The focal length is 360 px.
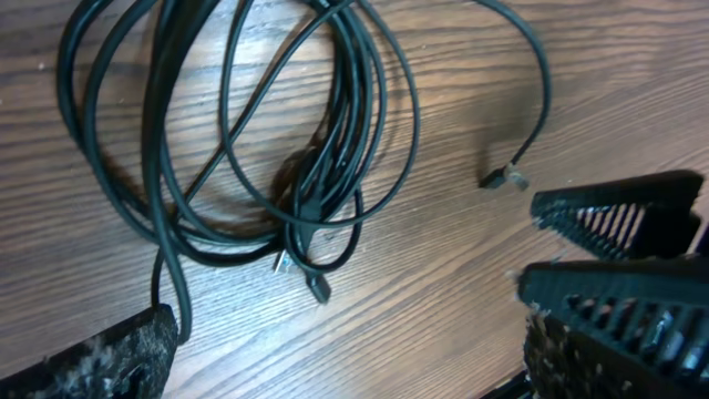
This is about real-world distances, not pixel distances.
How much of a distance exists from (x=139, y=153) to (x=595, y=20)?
0.294 m

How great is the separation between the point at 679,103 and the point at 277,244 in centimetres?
39.0

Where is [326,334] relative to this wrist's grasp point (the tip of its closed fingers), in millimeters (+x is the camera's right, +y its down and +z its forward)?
(-19, 57, 149)

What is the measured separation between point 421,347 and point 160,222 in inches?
8.94

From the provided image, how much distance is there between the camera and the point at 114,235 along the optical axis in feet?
0.533

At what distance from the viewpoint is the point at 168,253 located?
0.164 m

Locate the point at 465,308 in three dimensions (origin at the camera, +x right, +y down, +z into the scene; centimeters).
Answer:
(9.3, 9.1, 30.4)

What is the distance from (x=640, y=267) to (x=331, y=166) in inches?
5.26

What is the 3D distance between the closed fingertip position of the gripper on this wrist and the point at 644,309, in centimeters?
9.2

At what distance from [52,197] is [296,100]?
111 mm

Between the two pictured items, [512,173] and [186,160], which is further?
[512,173]

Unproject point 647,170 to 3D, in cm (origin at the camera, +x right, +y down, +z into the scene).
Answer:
(29.0, -3.0, 35.4)

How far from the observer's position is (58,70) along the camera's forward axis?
12.9cm

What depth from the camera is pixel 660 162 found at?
360 mm

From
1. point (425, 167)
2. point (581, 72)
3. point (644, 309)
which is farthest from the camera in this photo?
point (581, 72)

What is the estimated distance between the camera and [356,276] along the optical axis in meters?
0.236

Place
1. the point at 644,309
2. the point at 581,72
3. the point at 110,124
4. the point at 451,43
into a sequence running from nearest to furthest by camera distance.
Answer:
the point at 644,309
the point at 110,124
the point at 451,43
the point at 581,72

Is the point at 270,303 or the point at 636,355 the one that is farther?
the point at 270,303

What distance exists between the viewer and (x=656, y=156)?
0.352 metres

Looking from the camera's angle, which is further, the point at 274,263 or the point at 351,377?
the point at 351,377

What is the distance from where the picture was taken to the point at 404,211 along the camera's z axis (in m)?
0.234

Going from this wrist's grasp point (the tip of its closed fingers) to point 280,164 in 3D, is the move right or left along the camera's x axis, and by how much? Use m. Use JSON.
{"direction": "left", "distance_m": 0.037}

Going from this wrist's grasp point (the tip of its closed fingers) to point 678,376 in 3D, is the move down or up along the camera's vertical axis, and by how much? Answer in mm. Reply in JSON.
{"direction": "down", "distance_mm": 19}

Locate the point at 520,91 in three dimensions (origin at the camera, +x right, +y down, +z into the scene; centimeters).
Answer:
(11.0, -7.3, 23.9)

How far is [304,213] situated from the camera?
176mm

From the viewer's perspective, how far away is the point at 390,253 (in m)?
0.242
